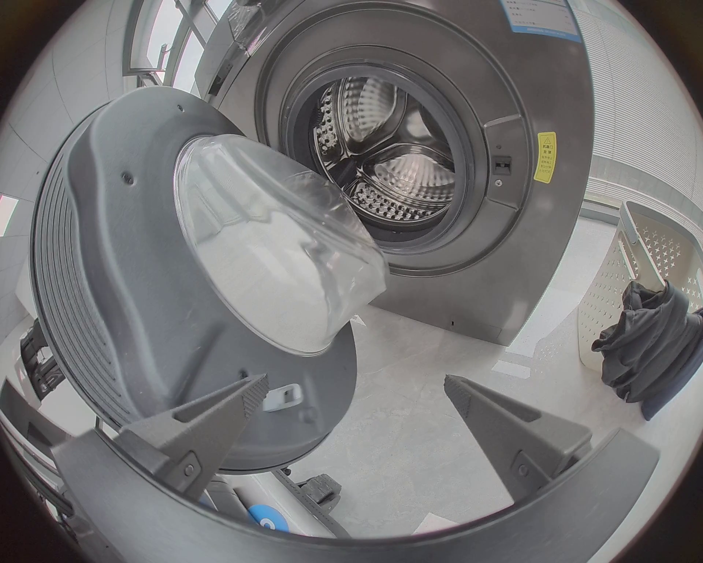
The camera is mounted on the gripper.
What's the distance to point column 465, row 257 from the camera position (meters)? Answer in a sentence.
In camera coordinates, point column 465, row 257 has a depth of 0.273 m.
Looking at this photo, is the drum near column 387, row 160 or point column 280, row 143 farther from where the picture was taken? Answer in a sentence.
Of the drum near column 387, row 160 and point column 280, row 143, the more distant from the viewpoint is the drum near column 387, row 160.
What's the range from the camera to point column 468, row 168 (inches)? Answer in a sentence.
Looking through the camera, point column 468, row 168 is about 6.9 in away.
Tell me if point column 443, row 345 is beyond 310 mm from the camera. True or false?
True
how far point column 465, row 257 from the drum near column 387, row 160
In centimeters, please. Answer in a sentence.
The estimated distance from the drum near column 387, row 160 to point column 465, row 257 is 41.0 cm.
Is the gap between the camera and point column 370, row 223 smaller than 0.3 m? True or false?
False
